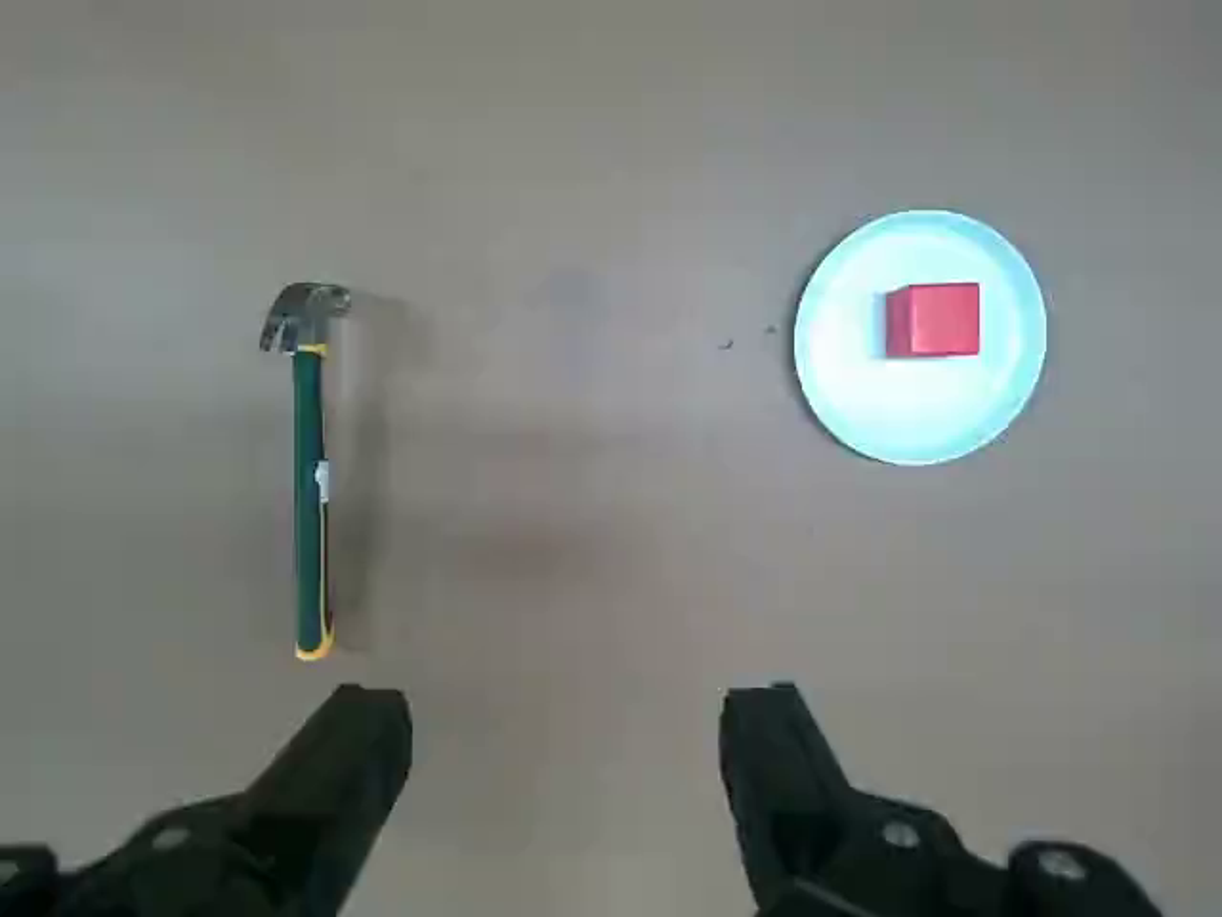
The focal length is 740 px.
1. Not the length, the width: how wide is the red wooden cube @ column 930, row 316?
Roughly 61 mm.
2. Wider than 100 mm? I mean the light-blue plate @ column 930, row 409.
yes
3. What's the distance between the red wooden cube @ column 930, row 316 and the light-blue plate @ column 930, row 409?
Just about 82 mm.
